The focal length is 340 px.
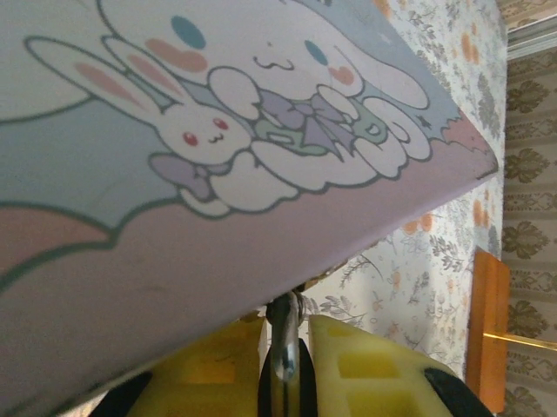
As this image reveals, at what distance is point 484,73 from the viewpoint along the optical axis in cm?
53.5

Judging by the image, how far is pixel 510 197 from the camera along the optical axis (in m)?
0.633

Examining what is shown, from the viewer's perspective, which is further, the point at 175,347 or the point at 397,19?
the point at 397,19

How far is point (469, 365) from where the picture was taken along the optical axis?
43.5 cm

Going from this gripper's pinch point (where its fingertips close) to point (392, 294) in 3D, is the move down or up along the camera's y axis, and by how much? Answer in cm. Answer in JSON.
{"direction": "down", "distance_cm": 4.5}

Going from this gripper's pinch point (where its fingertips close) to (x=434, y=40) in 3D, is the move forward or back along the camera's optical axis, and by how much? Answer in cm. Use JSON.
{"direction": "forward", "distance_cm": 30.6}

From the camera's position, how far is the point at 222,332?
0.081 metres

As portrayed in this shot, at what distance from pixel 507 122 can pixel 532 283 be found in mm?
313

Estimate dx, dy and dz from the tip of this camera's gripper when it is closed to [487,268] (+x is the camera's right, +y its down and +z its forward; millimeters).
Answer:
(285, 48, 373)

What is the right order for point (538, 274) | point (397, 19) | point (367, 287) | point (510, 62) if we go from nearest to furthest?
point (367, 287) < point (397, 19) < point (538, 274) < point (510, 62)

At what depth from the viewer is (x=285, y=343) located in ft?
0.227

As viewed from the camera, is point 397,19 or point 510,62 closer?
point 397,19

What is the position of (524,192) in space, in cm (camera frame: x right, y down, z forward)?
(44.8, -3.1, 61.9)

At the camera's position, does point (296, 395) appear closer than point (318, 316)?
Yes

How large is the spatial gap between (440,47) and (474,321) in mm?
357

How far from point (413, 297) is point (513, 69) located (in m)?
0.611

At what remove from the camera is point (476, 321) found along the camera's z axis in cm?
45.0

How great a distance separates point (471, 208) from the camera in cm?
47.3

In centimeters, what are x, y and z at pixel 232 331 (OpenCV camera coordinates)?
(-1.2, 2.9, 8.1)

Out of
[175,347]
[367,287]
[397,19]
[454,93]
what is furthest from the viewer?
[454,93]

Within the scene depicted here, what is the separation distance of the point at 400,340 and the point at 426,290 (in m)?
0.070

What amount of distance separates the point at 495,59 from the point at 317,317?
0.682 metres

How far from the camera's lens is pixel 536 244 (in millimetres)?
586

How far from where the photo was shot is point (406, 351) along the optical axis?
70 mm

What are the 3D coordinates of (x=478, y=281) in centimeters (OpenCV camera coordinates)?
(27.1, 10.1, 46.3)

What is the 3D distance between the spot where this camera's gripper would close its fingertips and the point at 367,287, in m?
0.206
